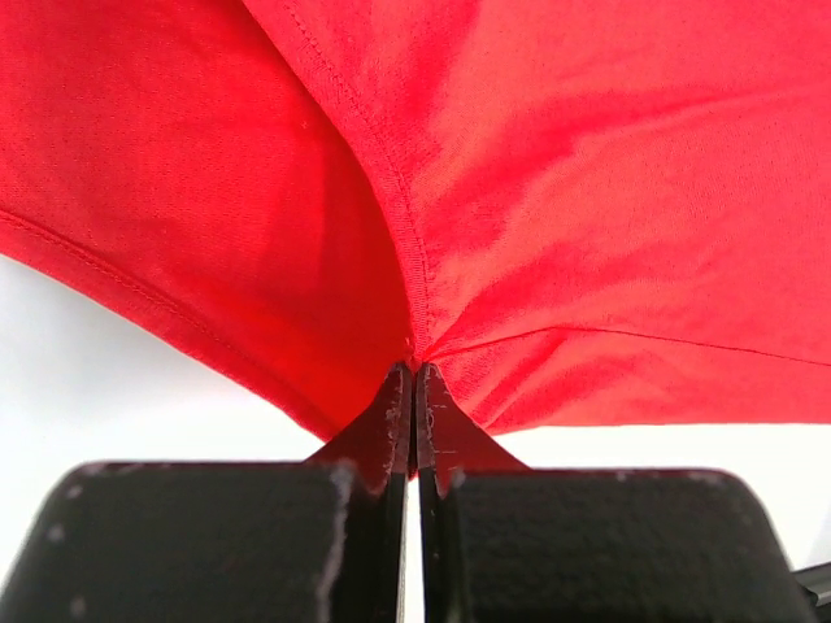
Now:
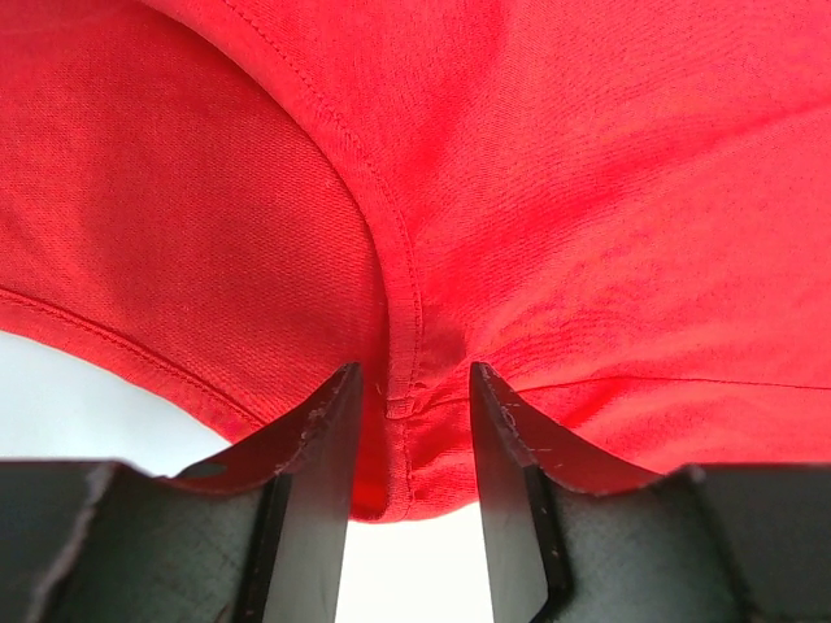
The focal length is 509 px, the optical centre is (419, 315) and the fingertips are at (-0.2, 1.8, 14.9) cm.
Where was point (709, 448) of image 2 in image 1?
[630, 398]
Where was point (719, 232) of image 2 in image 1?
[640, 201]
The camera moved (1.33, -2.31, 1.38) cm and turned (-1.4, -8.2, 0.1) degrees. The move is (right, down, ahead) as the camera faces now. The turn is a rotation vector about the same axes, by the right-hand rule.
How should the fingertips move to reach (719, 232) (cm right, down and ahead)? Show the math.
Match in image 1: (640, 201)
Lens distortion: small
Corrected for the turn = (640, 201) rotated by (1.4, 8.2, -0.1) degrees = (734, 178)
Shift in y = 178 - 232 = -54 px
Pixels from centre = 178 - 315 = -137 px
Depth = (focal length * move down - pixels from centre * move ahead) / shift = (509 * (-2.31) - (-137) * 1.38) / (-54) = (-1175.79 - (-189.06)) / (-54) = -986.73 / (-54) = 18.3 cm
Right of the camera ≈ 10.9 cm
Down from the camera ≈ -3.0 cm
Offset = (right, down, depth) - fingertips = (10.9, -3.0, 18.3) - (-0.2, 1.8, 14.9) = (11.1, -4.8, 3.4) cm
Would the fingertips close on that exact spot? no
